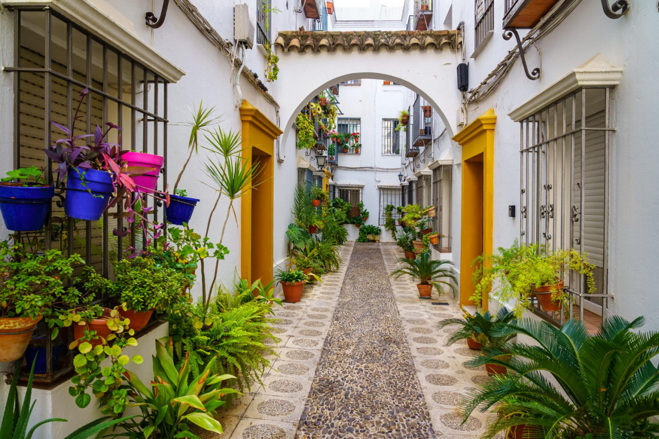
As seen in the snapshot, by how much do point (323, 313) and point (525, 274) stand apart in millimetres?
3491

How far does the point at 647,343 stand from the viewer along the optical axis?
185cm

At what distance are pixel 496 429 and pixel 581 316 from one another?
1.07 m

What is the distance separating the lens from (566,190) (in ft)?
12.1

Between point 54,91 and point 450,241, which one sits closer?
point 54,91

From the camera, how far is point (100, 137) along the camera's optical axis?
1902 millimetres

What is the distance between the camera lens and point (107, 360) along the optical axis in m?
2.21

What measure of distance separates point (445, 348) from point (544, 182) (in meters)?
2.05

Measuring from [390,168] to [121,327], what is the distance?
16.6m

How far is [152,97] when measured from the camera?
317cm

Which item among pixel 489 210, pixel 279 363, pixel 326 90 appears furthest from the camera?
pixel 326 90

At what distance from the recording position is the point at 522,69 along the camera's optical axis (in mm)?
4154

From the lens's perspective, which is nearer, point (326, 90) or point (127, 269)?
point (127, 269)

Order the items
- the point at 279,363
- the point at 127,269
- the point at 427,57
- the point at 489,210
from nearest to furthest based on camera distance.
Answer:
1. the point at 127,269
2. the point at 279,363
3. the point at 489,210
4. the point at 427,57

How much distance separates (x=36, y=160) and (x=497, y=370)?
151 inches

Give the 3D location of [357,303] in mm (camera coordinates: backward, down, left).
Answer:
(-6786, 1369, -463)

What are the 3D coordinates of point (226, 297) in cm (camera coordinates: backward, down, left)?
(-404, 76, 100)

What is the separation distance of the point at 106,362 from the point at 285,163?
576cm

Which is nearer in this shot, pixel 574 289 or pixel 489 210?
pixel 574 289

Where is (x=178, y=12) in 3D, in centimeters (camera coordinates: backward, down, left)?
(-344, -171, 125)

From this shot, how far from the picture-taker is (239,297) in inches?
157

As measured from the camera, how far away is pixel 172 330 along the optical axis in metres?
2.95

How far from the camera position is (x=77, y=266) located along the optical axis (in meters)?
2.58
